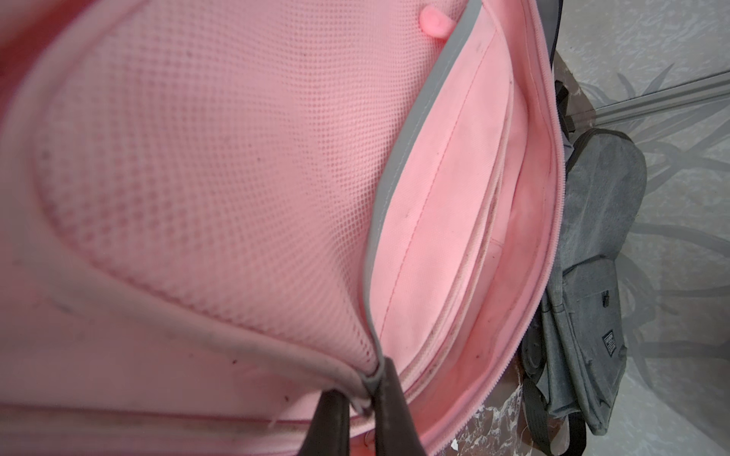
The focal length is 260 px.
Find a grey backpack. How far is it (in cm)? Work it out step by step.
Pixel: (574, 349)
Endpoints: (566, 415), (598, 129)
Size in pixels = sqrt((598 - 566)^2 + (415 - 129)^2) = 288 px
Physical size ≈ 41.2 cm
Distance from the camera = focal length * physical size / size in pixels = 260 * 41.2 / 288 = 37.2 cm
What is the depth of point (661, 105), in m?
0.531
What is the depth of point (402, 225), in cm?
10.2
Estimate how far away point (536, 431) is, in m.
0.394
